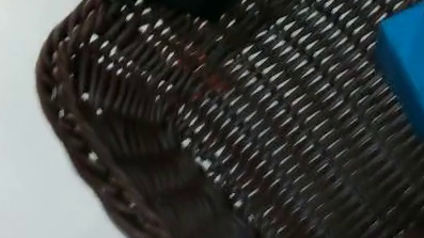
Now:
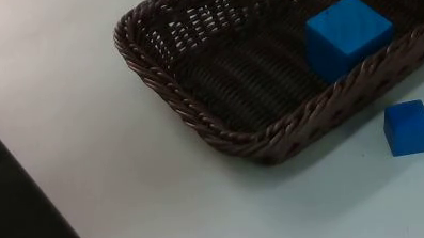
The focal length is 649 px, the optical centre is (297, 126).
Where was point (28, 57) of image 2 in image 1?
out of view
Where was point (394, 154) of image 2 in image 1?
out of view
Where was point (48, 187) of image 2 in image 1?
out of view
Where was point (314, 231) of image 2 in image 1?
out of view
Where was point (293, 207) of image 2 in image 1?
out of view
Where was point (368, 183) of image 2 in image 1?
out of view
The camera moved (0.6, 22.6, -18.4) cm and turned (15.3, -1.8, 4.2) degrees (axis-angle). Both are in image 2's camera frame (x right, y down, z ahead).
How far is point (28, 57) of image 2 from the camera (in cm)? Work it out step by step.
In image 1: out of view, so can't triangulate
Estimated depth ≈ 61.1 cm
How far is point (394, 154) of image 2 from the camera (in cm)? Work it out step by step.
In image 1: out of view, so can't triangulate
Estimated depth ≈ 49.7 cm
